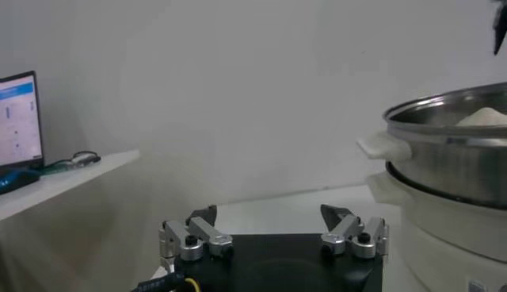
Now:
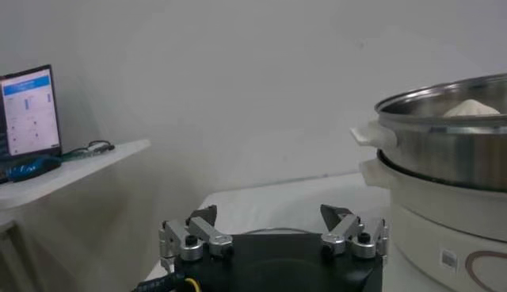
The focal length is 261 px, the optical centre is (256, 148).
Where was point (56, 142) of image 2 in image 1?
[38, 153]
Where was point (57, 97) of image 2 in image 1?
[41, 105]
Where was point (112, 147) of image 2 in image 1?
[98, 158]
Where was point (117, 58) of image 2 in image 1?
[107, 64]
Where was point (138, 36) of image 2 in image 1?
[128, 41]
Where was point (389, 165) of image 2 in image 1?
[400, 179]
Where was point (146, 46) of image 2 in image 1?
[137, 52]
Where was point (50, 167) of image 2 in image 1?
[27, 181]
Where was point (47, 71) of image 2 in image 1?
[31, 77]
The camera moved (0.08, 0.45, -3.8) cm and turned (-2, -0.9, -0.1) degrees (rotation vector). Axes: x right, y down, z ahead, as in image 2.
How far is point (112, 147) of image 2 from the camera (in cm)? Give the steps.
Same point in image 1: (98, 158)
Lens distortion: small
With the camera's turn undone = (98, 158) rotated by (2, 0.9, 0.1) degrees = (104, 149)
Parallax in x = 104 - 112 = -8 px, too small to triangulate
Estimated depth ≈ 63.4 cm
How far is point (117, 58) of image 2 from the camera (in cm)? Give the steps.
Same point in image 1: (107, 64)
Lens distortion: small
With the camera's turn undone = (107, 64) rotated by (2, 0.9, 0.1) degrees = (111, 54)
Parallax in x = 111 - 117 = -6 px, too small to triangulate
Estimated depth ≈ 73.1 cm
